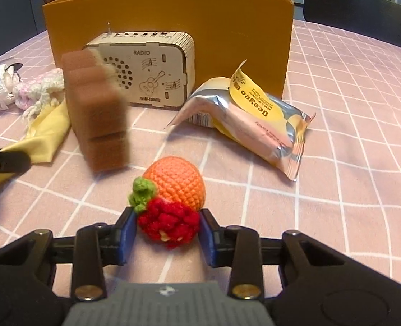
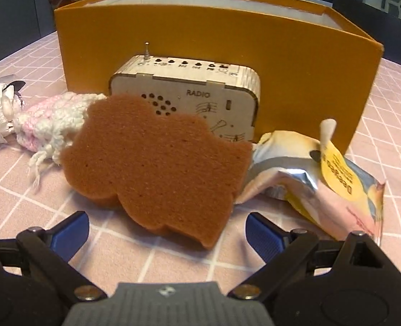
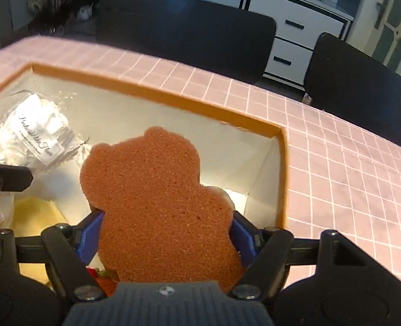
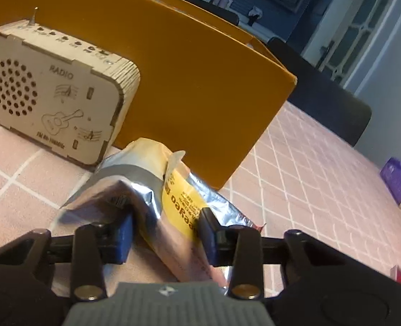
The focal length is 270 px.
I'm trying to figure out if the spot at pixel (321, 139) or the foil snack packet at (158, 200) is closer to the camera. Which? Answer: The foil snack packet at (158, 200).
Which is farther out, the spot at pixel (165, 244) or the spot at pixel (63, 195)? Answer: The spot at pixel (63, 195).
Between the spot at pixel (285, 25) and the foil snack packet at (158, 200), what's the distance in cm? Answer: 253.4 cm.
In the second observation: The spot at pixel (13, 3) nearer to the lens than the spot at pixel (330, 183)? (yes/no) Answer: No.
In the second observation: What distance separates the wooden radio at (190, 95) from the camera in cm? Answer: 18.5 cm.
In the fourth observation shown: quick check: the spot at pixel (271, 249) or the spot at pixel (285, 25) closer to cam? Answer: The spot at pixel (271, 249).
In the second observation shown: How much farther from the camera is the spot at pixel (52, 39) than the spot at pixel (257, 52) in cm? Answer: 30.1 cm.
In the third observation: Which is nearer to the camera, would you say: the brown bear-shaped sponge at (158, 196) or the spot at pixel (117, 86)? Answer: The brown bear-shaped sponge at (158, 196).
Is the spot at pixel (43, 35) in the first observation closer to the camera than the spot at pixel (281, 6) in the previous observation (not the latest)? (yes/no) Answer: Yes.
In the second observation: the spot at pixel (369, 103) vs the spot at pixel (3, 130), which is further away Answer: The spot at pixel (369, 103).
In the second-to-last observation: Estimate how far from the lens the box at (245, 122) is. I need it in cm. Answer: 25.5 cm.
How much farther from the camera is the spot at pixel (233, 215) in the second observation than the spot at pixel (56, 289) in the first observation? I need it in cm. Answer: 5.3 cm.
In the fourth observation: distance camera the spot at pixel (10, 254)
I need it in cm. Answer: 6.8 cm.
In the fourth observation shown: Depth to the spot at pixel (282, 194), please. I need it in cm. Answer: 28.9 cm.
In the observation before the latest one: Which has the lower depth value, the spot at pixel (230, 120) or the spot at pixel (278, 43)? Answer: The spot at pixel (230, 120).
